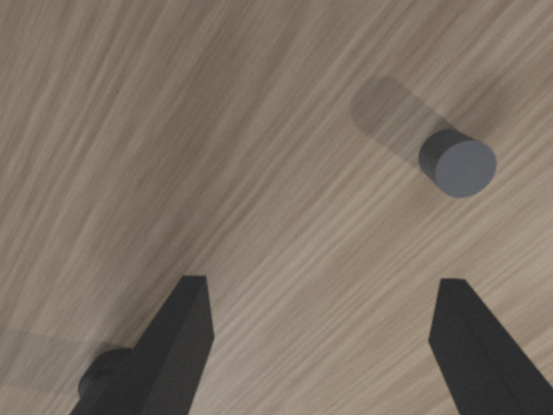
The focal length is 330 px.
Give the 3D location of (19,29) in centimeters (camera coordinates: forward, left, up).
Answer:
(21.5, 15.4, 10.7)

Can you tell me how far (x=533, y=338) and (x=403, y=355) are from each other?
0.112 metres

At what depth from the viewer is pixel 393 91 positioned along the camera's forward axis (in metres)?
0.207

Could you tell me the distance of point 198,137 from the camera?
0.231 meters

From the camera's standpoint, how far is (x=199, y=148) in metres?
0.234

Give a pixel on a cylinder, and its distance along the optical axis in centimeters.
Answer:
(457, 162), 18.7 centimeters

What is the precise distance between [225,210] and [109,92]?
0.106 metres

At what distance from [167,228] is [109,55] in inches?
4.76

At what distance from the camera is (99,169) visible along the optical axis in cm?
24.7

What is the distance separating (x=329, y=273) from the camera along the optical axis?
265 mm

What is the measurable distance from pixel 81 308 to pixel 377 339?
10.19 inches

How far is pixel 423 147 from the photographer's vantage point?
0.215m

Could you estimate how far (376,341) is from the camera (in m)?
0.290

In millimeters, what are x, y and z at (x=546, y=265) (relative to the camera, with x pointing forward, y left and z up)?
(245, -211, -45)

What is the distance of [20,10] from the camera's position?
21.1 cm
